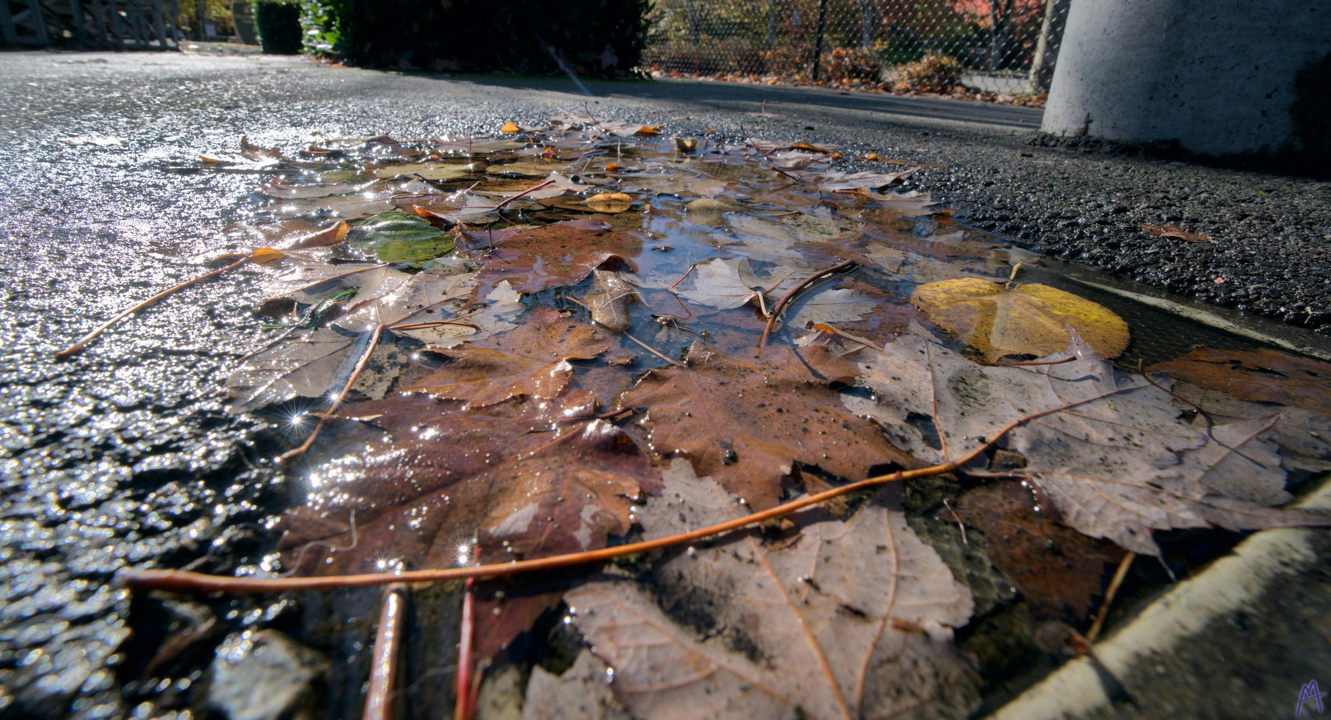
Query: How far does the camera sit from the submerged leaf located at 470,485 (cm)?
Result: 22.8 cm
Query: So how far away from us is the fallen brown leaf located at 756,420 in this picture (cm)?
Result: 26.6 cm
Query: Which is closest to the camera between the decaying leaf located at 780,619 and the green leaf located at 398,237?
Result: the decaying leaf
Query: What does the brown stick located at 491,570 measure across (cm)?
Result: 0.4 cm
Query: depth from camera for the brown stick located at 491,570
I need it in cm.
Result: 19.8 cm
